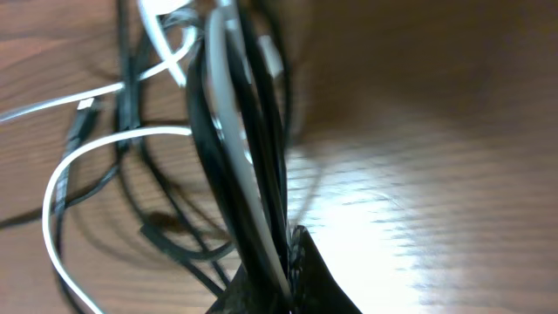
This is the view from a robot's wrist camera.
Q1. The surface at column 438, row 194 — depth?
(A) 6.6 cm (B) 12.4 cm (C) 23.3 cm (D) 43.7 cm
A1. (B)

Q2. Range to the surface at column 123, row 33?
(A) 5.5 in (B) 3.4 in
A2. (A)

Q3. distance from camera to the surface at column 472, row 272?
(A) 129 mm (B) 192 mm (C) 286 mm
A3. (A)

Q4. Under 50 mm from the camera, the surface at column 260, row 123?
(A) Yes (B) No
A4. (B)

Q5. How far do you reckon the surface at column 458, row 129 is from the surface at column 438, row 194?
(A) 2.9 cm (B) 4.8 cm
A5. (A)

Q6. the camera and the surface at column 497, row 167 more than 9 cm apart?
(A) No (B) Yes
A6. (B)

